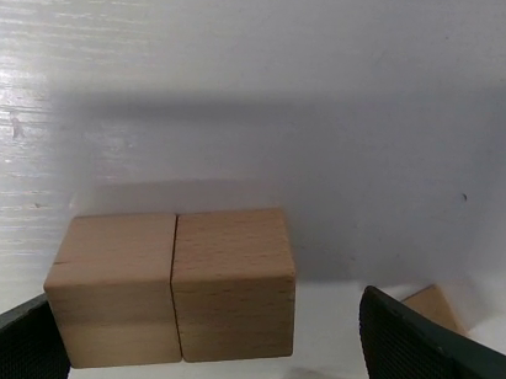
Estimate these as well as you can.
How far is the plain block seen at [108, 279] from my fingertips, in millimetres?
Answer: 44 mm
